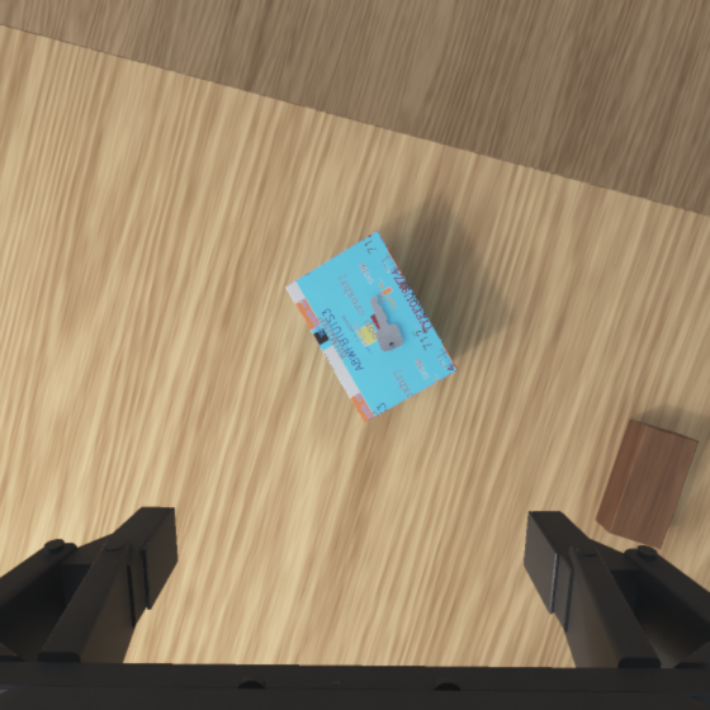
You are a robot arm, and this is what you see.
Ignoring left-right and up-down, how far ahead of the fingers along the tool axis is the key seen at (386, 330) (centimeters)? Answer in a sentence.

The fingertips would come level with the key seen at (386, 330) after a forward move of 27.2 cm.

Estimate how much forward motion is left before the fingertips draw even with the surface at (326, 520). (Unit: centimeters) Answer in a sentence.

Ignoring sideways offset, the surface at (326, 520) is ahead of the fingertips along the gripper's pointing direction by 32.9 cm.

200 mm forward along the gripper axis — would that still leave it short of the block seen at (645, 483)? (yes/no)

yes

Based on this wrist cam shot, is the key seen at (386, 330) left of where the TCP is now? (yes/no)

no

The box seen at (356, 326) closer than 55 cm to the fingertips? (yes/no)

yes

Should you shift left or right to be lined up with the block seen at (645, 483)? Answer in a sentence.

Relative to the gripper, the block seen at (645, 483) is on the right.

